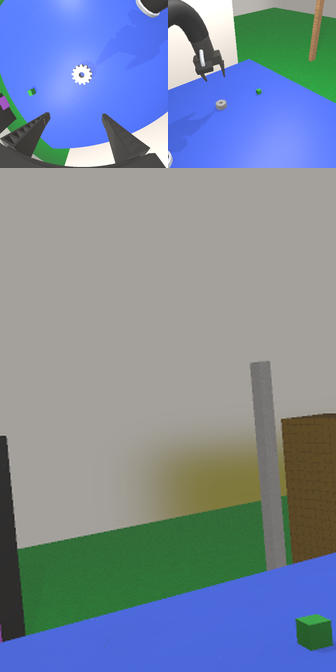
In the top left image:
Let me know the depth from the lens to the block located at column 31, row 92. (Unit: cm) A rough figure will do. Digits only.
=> 24
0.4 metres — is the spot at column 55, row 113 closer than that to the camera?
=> Yes.
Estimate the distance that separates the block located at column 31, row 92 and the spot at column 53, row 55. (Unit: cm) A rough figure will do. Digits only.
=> 15
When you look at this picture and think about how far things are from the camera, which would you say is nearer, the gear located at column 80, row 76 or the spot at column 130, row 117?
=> gear located at column 80, row 76
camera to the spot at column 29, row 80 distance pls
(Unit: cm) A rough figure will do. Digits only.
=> 25
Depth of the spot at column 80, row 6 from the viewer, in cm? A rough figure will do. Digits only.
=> 16
